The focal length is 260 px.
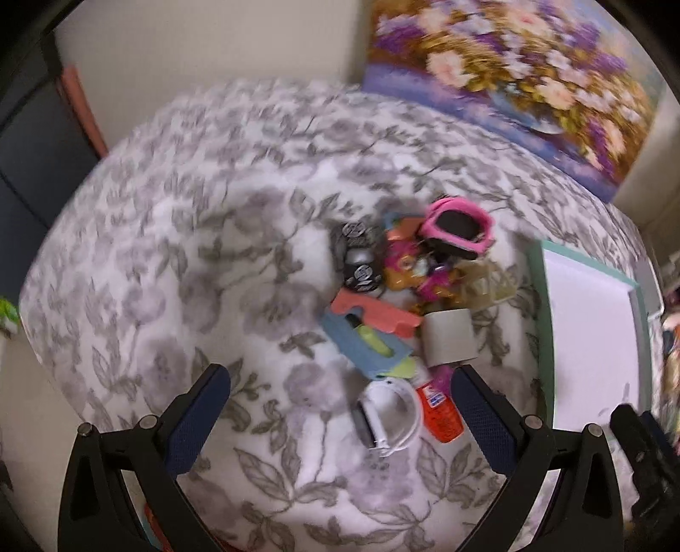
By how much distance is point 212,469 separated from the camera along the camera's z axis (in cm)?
15.9

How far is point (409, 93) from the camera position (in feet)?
1.187

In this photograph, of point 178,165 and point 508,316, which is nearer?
point 508,316

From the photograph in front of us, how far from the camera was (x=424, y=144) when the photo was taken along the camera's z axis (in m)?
0.315

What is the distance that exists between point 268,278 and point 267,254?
25 millimetres

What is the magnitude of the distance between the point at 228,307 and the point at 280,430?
114mm

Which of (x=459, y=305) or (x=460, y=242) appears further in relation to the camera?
(x=459, y=305)

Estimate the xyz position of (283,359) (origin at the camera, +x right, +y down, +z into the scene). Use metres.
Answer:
(-0.044, 0.054, 0.201)

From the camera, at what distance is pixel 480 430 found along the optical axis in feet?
0.250

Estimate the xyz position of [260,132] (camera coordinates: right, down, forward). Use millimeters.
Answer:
(-118, -240, 328)

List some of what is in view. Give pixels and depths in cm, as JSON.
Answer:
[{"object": "grey box", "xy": [450, 338], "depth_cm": 18.4}, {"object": "bright figurine", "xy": [414, 271], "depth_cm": 20.3}, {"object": "grey leaf-print cloth", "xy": [179, 237], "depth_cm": 24.7}, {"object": "orange-capped tube", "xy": [440, 409], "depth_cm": 16.9}, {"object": "black-and-silver toy", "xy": [359, 254], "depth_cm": 20.6}, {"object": "blue card", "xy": [361, 344], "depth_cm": 18.0}]

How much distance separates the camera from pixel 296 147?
0.308 metres

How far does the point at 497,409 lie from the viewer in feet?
0.229

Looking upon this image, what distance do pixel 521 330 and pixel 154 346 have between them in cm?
35.7

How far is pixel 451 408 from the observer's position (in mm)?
170

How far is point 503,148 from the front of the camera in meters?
0.334

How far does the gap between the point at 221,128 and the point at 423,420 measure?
0.480m

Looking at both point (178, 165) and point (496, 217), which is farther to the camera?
point (178, 165)
